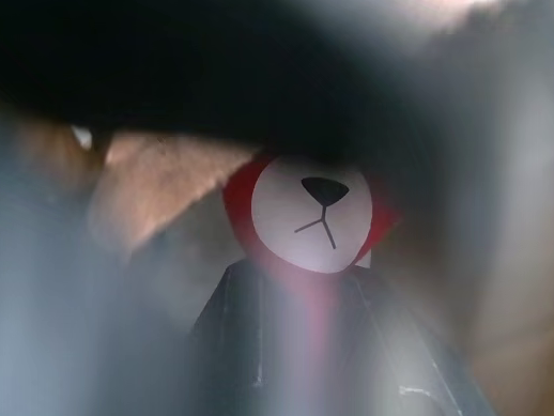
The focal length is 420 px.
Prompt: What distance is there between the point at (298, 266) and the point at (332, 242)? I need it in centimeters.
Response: 0.9 centimeters.

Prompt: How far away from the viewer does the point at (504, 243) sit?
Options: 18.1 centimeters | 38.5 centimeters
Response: 18.1 centimeters

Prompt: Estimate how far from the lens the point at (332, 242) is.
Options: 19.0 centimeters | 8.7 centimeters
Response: 8.7 centimeters

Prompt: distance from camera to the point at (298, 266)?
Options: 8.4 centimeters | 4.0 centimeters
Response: 8.4 centimeters

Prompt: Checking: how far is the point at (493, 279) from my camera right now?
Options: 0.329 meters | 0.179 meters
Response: 0.179 meters

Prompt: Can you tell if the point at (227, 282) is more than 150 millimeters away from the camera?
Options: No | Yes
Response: No

